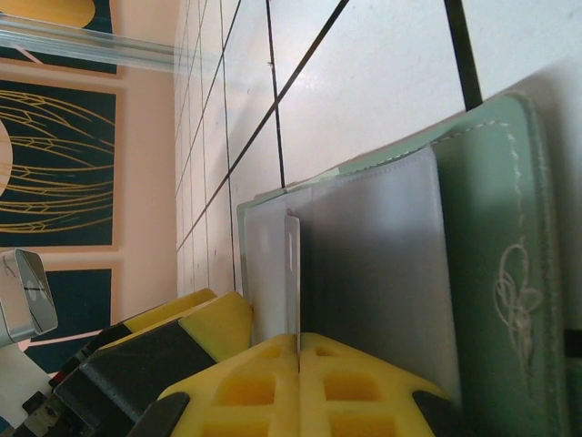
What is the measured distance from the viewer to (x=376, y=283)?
0.09 metres

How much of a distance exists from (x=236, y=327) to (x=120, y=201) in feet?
1.99

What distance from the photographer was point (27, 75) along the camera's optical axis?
26.35 inches

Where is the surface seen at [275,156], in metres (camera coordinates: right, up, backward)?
(-0.007, 0.031, -0.170)

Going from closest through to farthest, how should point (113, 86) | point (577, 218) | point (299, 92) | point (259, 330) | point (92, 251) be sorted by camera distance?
point (577, 218) → point (299, 92) → point (259, 330) → point (92, 251) → point (113, 86)

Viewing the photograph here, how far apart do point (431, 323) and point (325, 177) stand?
0.200 feet

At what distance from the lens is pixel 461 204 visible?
0.221 feet

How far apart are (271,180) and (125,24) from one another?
692 millimetres

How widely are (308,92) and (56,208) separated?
660 millimetres

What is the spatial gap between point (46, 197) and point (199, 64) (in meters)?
0.44

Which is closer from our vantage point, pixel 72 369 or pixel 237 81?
pixel 72 369

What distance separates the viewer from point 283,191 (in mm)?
159

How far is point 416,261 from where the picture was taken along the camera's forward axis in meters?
0.08

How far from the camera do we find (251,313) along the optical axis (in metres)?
0.17

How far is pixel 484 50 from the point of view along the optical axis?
0.07 meters

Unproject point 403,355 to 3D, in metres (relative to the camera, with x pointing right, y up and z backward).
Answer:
(0.025, -0.030, -0.081)

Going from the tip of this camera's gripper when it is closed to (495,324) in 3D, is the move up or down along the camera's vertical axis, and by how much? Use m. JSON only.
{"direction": "up", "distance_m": 0.017}

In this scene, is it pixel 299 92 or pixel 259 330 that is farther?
pixel 259 330

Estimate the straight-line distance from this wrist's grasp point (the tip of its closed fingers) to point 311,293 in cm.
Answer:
3.5

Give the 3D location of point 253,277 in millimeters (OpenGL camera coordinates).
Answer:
(-19, -27, -178)

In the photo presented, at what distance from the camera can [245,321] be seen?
162 mm

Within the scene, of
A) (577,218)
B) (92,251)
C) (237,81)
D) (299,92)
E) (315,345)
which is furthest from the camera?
(92,251)

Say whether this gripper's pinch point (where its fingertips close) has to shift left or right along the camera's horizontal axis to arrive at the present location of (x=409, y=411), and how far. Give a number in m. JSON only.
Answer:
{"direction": "right", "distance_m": 0.017}

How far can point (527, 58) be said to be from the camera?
0.194 feet

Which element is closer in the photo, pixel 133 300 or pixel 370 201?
pixel 370 201

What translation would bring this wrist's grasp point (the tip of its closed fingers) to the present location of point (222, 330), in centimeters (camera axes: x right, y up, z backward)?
(-3.0, -1.0, -5.5)

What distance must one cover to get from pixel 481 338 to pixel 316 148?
0.09 m
